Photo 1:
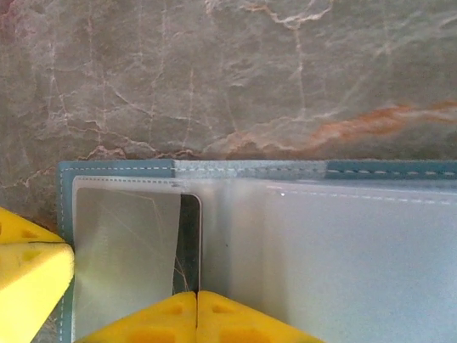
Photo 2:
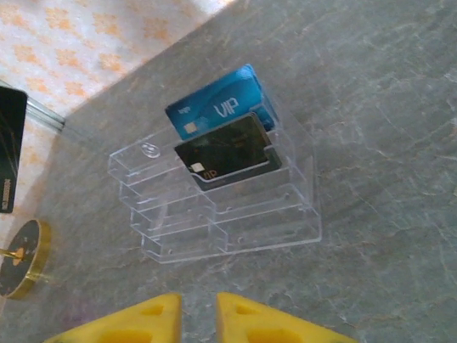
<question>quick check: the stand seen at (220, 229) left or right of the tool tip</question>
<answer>Right</answer>
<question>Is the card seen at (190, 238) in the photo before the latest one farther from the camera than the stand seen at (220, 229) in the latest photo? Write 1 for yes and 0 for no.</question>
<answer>0</answer>
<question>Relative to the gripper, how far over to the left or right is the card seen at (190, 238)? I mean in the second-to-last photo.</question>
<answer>Left 0.3 centimeters</answer>
